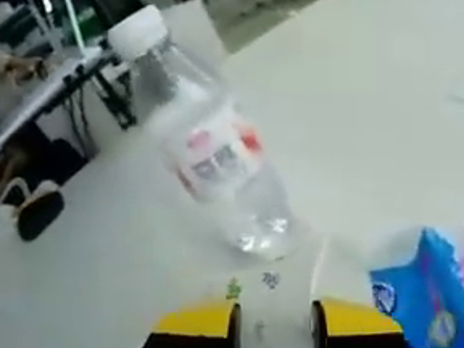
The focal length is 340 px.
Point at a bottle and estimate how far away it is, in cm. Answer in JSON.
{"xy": [187, 110], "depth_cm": 17.6}
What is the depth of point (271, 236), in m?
0.235
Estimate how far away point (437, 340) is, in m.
0.131
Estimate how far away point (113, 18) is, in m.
0.591
